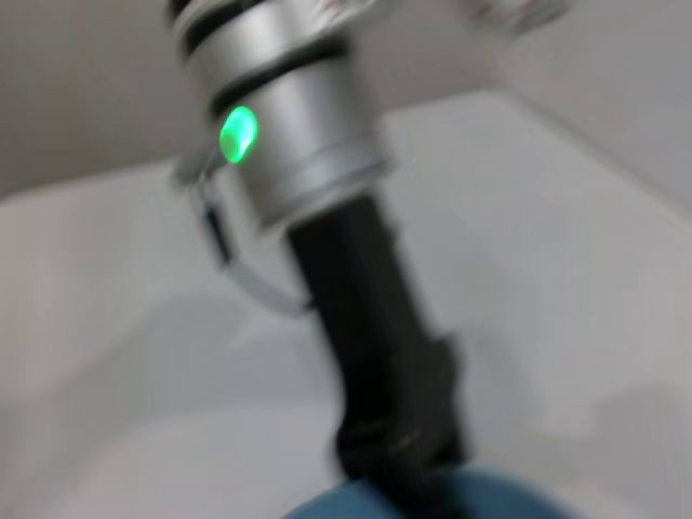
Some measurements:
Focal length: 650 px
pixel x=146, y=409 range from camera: 487 mm
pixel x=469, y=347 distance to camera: 495 mm
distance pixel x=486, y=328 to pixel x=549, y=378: 67 mm
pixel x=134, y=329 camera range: 559 mm
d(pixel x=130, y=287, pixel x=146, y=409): 156 mm
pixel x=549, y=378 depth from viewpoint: 462 mm
